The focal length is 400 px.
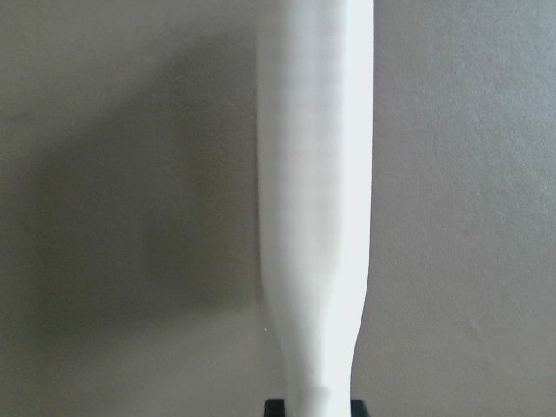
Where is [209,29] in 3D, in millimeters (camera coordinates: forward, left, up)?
(205, 35, 91)

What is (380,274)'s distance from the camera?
21.3 cm

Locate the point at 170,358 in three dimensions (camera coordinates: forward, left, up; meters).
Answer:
(0.217, 0.058, -0.082)

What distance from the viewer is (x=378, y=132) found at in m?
0.208

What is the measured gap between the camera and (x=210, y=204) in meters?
0.211

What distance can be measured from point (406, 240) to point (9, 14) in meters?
0.236

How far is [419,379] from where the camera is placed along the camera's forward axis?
21.7 cm

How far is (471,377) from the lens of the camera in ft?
0.712

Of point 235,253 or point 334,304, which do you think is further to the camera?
point 235,253

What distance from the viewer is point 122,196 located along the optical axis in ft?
0.691

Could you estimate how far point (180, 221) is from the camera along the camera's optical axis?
21.1 centimetres

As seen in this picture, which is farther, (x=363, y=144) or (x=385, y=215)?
(x=385, y=215)

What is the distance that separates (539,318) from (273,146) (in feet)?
0.639

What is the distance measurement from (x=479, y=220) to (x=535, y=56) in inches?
3.47

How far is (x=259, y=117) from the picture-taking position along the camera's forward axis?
0.112m

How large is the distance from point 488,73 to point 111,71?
7.62 inches

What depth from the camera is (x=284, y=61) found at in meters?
0.102

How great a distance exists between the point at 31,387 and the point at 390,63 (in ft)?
0.846

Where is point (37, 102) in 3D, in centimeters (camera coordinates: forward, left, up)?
(20.7, 12.5, 5.4)

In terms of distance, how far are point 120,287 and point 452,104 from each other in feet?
0.651
